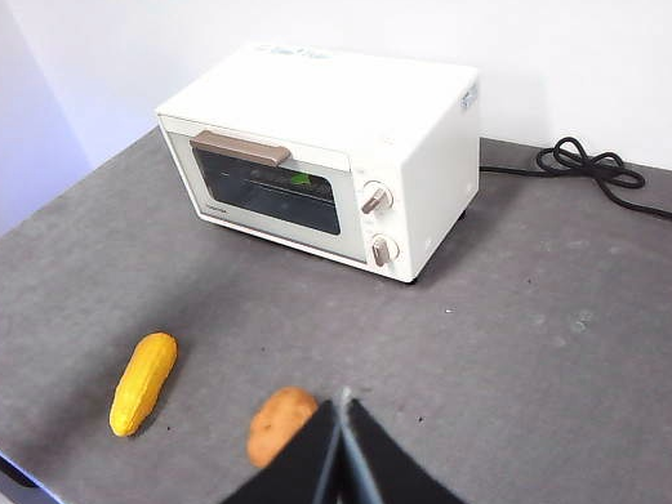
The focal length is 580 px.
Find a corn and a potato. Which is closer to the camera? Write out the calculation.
Corn: at (150, 364), depth: about 66.9 cm
Potato: at (288, 409), depth: about 57.8 cm
Compare the depths: 57.8 < 66.9
Closer: potato
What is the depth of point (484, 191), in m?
0.854
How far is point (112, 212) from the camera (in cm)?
96.2
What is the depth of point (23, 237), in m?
0.944
